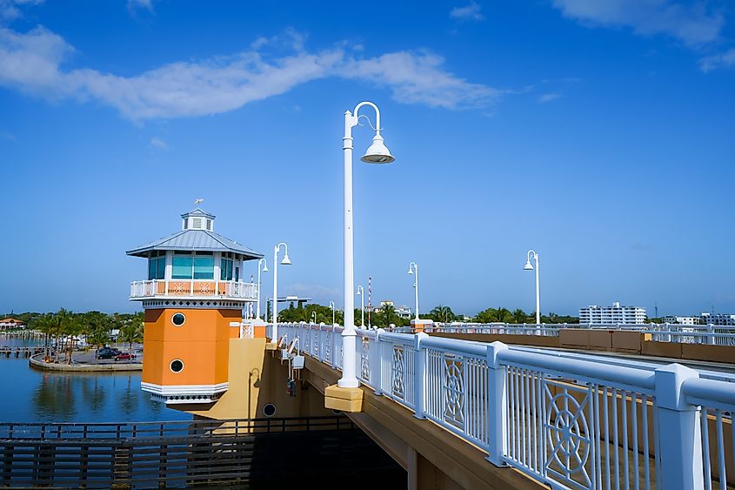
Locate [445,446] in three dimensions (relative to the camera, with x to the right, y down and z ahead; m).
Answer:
(0.79, 2.03, 5.88)

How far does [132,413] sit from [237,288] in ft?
86.4

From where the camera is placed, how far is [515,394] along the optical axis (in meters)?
4.77

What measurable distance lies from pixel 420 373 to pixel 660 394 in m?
4.13

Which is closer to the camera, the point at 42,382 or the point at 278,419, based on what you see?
the point at 278,419

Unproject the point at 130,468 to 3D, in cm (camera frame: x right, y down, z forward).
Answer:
(-951, 899, 2344)

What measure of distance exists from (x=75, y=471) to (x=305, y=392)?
1000 centimetres

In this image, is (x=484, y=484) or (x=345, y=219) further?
(x=345, y=219)

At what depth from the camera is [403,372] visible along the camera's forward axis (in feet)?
25.5

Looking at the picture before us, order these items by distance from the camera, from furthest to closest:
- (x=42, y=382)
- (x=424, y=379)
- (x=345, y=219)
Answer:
(x=42, y=382) > (x=345, y=219) > (x=424, y=379)

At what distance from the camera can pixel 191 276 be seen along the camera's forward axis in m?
26.3

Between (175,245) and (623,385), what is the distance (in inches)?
992

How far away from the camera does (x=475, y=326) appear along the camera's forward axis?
28.1 metres

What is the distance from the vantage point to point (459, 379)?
5.89 metres

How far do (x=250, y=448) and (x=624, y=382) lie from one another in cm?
2310

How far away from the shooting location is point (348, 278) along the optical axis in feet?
30.0

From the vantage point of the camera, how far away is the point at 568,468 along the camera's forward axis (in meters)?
3.93

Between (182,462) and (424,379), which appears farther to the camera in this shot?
(182,462)

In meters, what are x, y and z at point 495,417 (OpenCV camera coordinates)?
(1.08, 1.46, 4.94)

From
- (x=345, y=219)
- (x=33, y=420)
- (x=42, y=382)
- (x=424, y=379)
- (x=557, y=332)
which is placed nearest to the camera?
(x=424, y=379)

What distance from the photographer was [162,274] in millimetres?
26328

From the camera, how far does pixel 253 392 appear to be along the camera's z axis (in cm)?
2733

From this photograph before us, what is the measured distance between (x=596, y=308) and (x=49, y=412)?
152 feet
